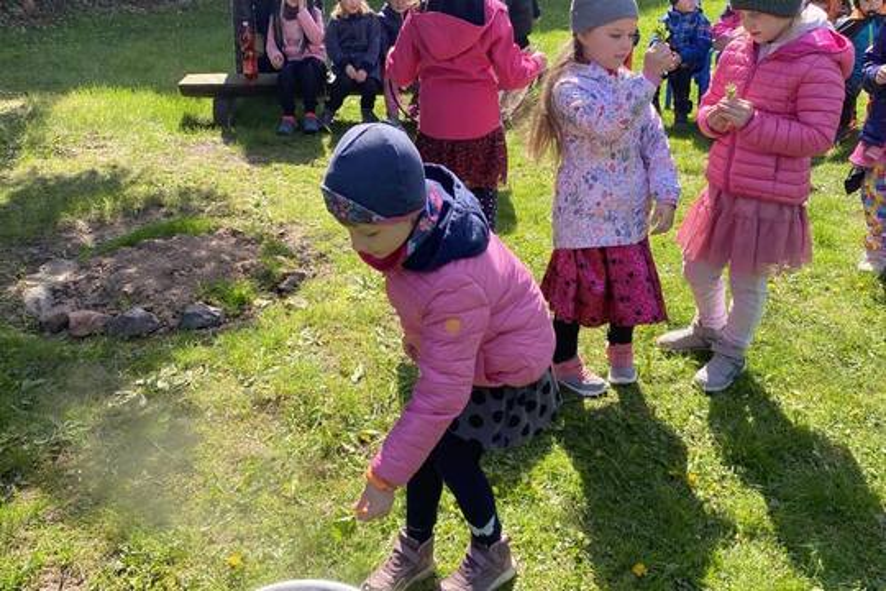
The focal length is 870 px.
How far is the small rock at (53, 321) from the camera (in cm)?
431.6
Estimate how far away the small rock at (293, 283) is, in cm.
478.9
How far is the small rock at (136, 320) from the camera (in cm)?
427.7
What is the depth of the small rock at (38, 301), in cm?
449.6
